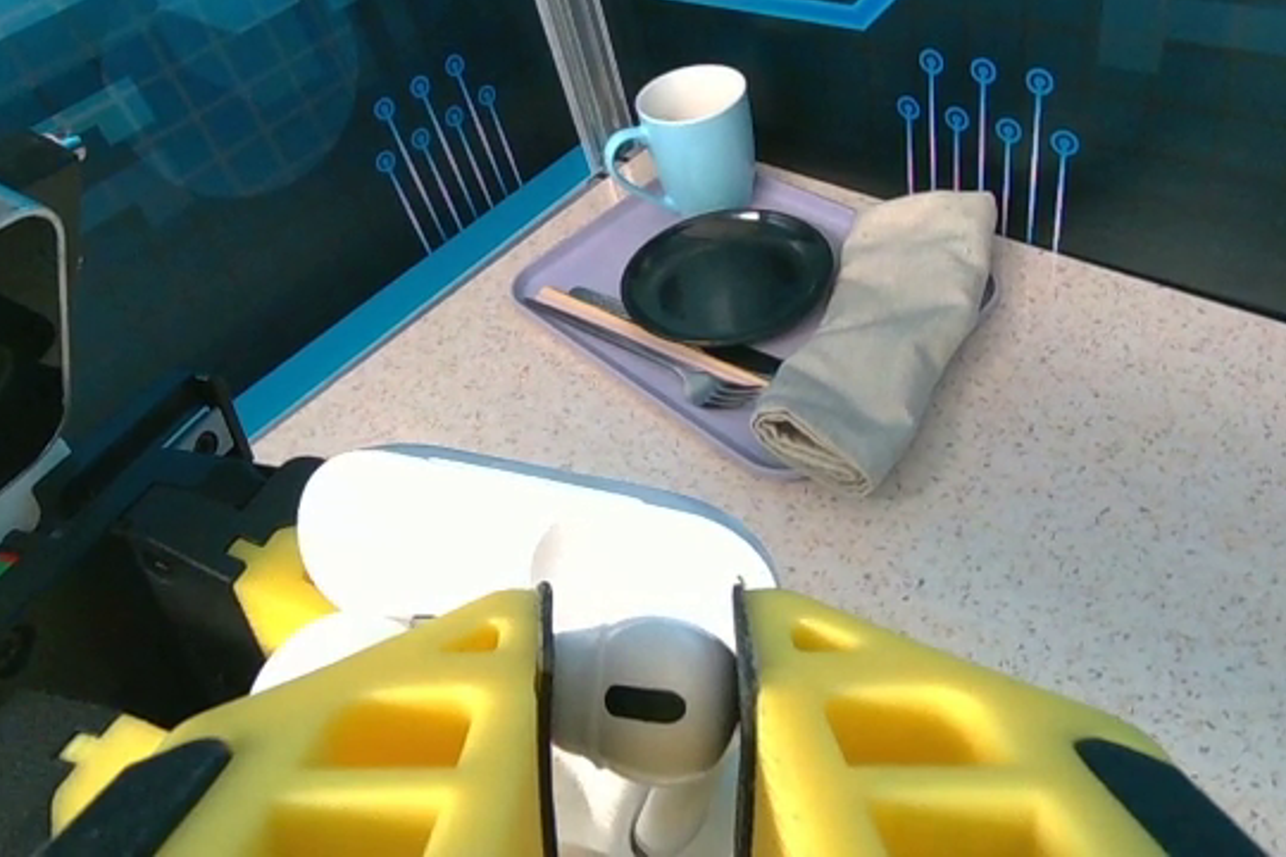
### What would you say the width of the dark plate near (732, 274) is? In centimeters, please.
14.8 cm

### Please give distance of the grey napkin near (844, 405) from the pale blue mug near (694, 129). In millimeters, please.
247 mm

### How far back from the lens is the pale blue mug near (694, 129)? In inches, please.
26.4 in

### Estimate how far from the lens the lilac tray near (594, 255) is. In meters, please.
0.738 m

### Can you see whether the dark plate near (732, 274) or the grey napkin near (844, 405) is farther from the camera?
The dark plate

